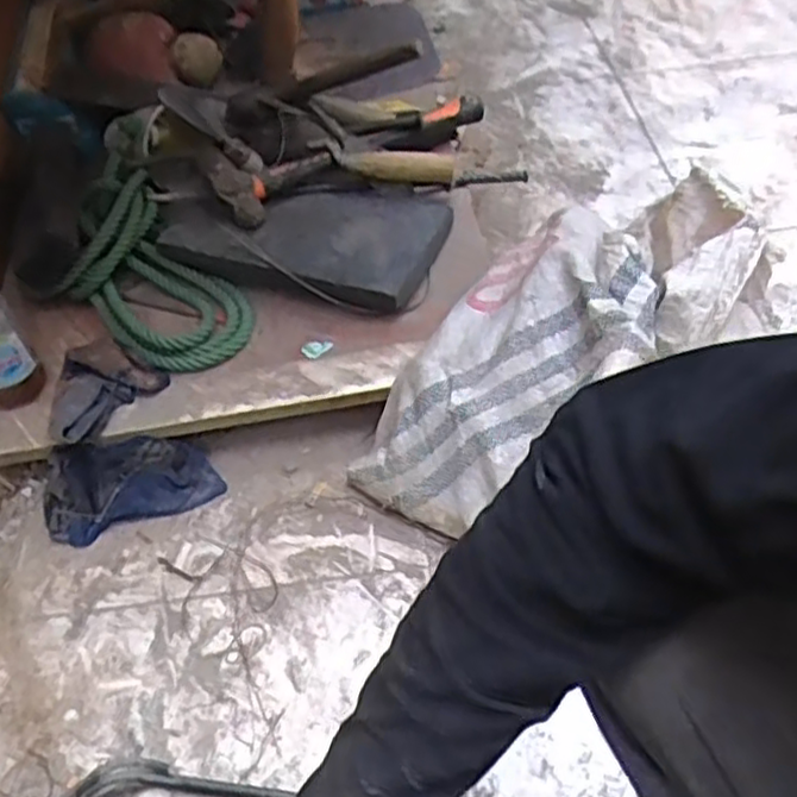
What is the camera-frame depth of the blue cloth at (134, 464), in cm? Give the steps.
Edges: (89, 344), (87, 546)
Physical size across the view ≈ 20.2 cm
Apparent size = √((89 − 87)² + (546 − 344)²) = 202 px
Focal length ≈ 820 px
Depth = focal length × physical size / apparent size = 820 × 20.2 / 202 = 82.0 cm
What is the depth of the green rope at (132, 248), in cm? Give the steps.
Edges: (82, 210), (246, 344)
Physical size across the view ≈ 23.4 cm
Apparent size = √((246 − 82)² + (344 − 210)²) = 212 px
Depth = focal length × physical size / apparent size = 820 × 23.4 / 212 = 90.5 cm
